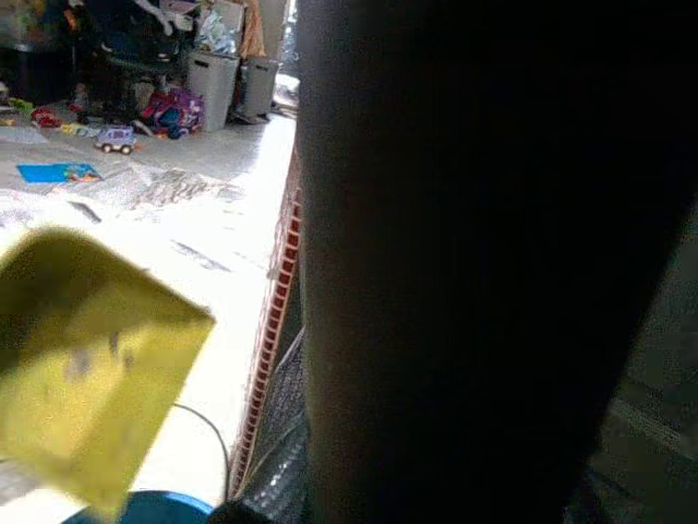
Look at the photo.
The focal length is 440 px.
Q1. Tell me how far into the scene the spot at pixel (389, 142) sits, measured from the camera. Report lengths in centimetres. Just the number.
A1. 7.6

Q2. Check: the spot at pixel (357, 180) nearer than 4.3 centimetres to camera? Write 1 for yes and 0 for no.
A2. 0

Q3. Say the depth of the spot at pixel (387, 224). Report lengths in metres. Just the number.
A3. 0.081

